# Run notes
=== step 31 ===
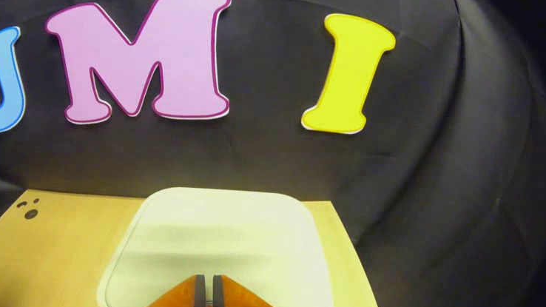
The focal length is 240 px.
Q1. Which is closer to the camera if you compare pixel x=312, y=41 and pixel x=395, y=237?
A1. pixel x=312, y=41

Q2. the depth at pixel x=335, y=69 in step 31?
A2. about 429 mm

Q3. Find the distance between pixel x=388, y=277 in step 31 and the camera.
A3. about 646 mm

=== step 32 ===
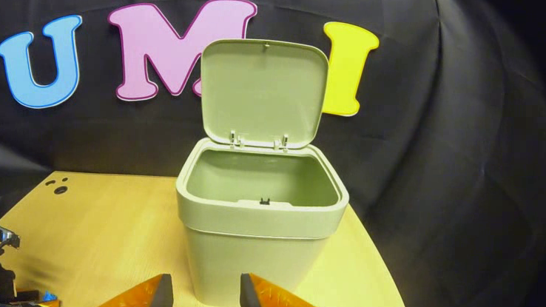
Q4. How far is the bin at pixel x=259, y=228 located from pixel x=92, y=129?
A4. about 624 mm

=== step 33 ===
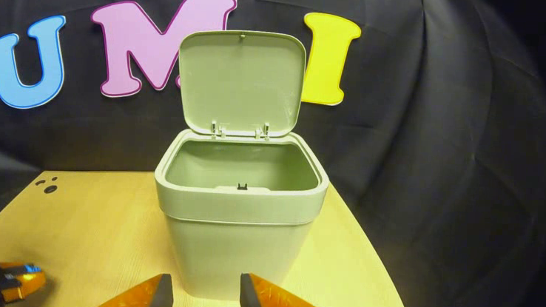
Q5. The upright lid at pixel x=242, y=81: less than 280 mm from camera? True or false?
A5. false

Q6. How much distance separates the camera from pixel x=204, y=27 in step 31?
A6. about 339 mm

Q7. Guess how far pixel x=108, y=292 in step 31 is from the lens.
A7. about 121 mm

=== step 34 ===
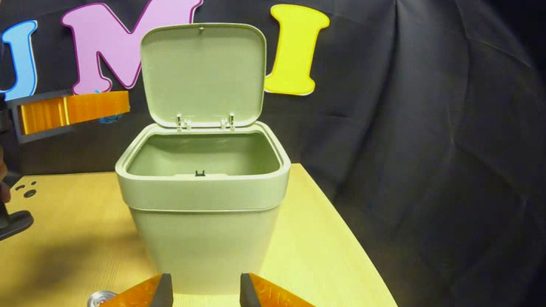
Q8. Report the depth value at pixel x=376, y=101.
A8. about 733 mm

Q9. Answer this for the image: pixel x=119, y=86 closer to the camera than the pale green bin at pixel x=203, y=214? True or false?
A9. false

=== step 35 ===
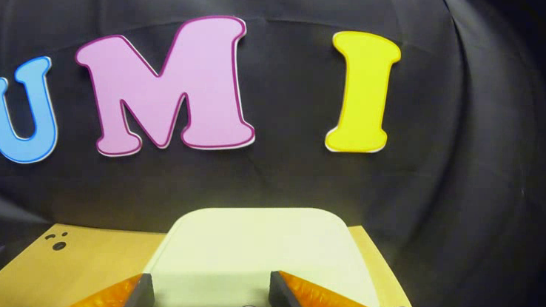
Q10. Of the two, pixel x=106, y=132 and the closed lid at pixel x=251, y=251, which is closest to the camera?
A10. the closed lid at pixel x=251, y=251

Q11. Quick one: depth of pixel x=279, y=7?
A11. about 375 mm

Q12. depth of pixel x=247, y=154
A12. about 490 mm

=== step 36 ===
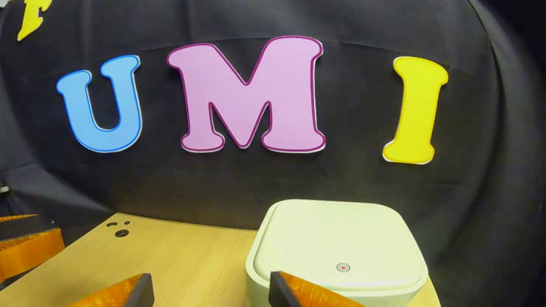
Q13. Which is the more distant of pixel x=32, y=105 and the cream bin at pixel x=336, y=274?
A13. pixel x=32, y=105

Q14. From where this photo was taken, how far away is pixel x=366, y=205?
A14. about 349 mm

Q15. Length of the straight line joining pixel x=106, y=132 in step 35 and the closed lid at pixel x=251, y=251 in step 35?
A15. about 422 mm

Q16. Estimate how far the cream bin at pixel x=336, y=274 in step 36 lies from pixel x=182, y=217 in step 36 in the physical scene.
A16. about 666 mm

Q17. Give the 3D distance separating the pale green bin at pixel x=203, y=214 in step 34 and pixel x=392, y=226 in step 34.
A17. about 730 mm

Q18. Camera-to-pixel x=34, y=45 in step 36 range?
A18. about 366 mm

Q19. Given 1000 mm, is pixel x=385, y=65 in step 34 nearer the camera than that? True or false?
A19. true

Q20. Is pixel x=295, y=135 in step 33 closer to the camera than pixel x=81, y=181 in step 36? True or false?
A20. true

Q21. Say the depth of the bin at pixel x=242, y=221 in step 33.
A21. about 247 mm

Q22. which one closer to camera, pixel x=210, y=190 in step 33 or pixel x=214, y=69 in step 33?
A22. pixel x=210, y=190 in step 33

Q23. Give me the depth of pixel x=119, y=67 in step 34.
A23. about 456 mm

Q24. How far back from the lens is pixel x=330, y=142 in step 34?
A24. about 812 mm

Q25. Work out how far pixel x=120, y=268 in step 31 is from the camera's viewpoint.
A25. about 149 mm

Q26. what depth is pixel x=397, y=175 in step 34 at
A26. about 713 mm

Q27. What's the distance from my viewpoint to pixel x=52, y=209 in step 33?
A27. about 459 mm

